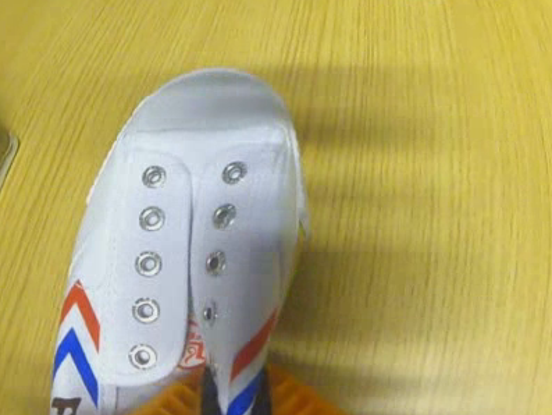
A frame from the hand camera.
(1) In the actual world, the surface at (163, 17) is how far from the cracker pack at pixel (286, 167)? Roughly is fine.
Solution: This image doesn't seem to have a cracker pack in it.
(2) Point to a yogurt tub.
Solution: I can't find the yogurt tub in this picture.
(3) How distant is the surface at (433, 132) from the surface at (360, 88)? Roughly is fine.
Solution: About 48 mm.
